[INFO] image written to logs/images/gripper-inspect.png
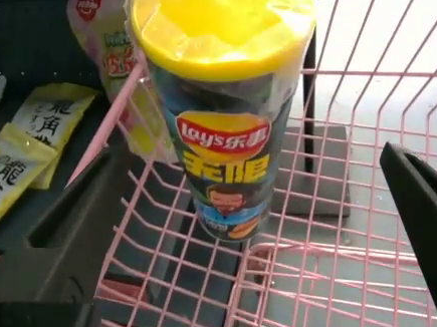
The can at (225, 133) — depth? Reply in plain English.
14.2 centimeters or so.
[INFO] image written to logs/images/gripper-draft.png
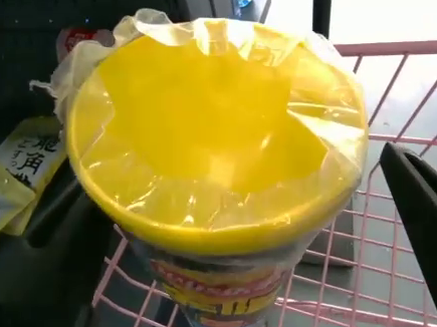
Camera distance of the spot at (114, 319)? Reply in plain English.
Close to 35.3 centimeters.
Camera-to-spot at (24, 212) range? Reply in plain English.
Depth: 44.5 centimeters.
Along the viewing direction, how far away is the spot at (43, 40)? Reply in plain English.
40.9 centimeters from the camera.
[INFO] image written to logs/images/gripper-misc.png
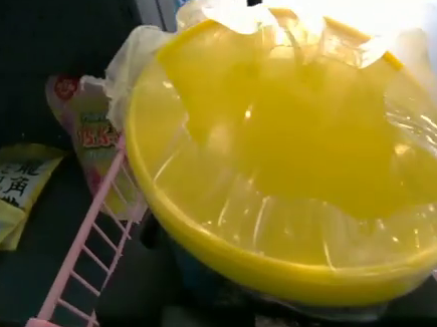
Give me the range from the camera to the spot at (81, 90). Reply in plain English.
It's 42.3 centimeters away.
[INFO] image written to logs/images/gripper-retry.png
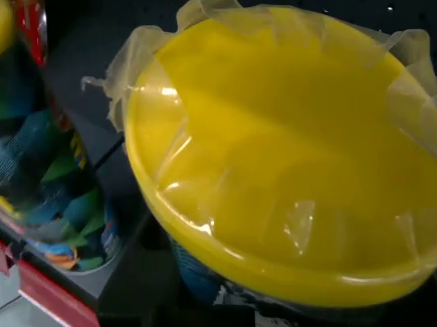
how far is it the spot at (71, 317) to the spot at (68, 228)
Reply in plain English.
Approximately 11.0 centimeters.
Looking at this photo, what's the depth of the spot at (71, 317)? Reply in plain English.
Maybe 26.9 centimeters.
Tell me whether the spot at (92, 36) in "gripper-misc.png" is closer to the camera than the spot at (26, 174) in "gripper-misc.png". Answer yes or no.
yes
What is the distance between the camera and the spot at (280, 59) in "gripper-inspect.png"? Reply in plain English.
Depth: 11.0 centimeters.
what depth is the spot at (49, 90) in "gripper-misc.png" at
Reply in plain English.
43.9 centimeters.
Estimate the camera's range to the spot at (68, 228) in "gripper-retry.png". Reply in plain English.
20.3 centimeters or so.
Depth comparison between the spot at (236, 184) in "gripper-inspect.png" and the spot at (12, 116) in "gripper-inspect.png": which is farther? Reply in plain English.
The spot at (12, 116) in "gripper-inspect.png" is deeper.
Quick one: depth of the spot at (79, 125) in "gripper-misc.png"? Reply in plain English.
Close to 44.1 centimeters.
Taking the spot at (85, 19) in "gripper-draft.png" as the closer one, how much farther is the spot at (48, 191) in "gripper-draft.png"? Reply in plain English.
Around 11.7 centimeters deeper.
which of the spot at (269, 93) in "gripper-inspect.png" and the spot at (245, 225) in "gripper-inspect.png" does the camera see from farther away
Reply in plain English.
Probably the spot at (245, 225) in "gripper-inspect.png".
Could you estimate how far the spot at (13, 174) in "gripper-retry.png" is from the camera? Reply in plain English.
The depth is 14.5 centimeters.
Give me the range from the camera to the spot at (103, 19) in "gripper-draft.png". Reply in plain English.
The spot at (103, 19) in "gripper-draft.png" sits about 34.1 centimeters away.
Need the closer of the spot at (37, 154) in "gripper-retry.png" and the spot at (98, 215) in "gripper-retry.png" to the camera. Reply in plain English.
The spot at (37, 154) in "gripper-retry.png" is closer to the camera.
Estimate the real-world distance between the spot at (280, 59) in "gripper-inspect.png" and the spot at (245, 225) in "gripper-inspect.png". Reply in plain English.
~15.7 centimeters
